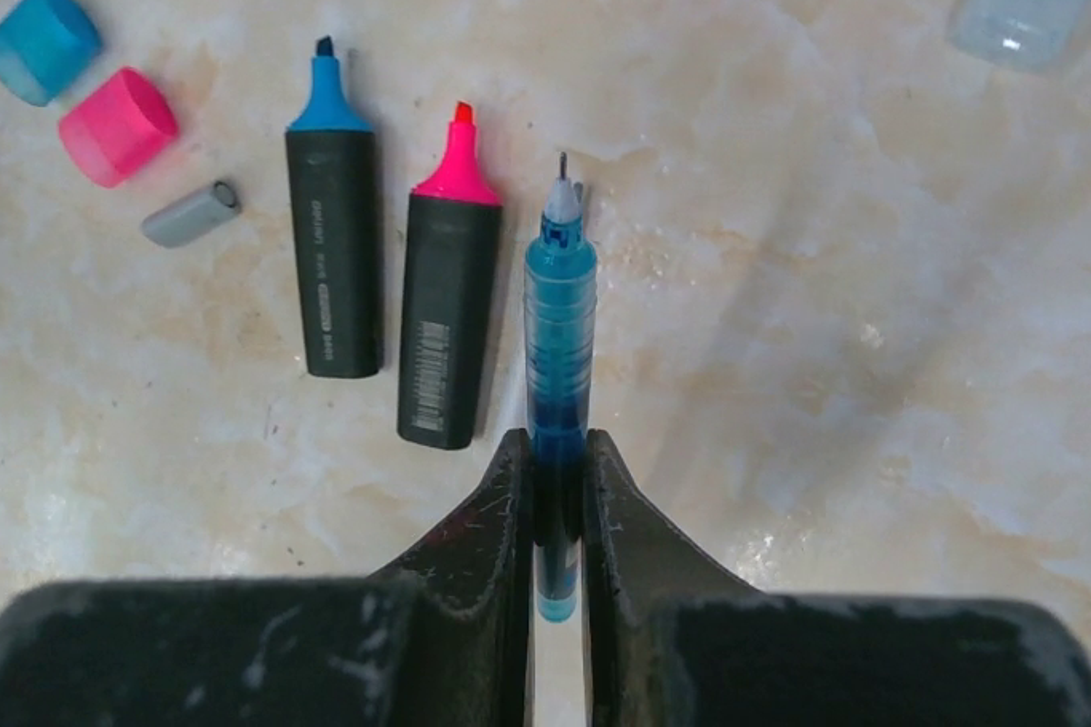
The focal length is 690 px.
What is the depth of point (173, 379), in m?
0.242
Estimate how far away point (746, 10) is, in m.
0.179
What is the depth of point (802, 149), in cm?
18.0
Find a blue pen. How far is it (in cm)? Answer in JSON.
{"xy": [561, 256], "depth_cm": 8.8}
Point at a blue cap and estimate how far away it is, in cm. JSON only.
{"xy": [43, 43], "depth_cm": 21.9}
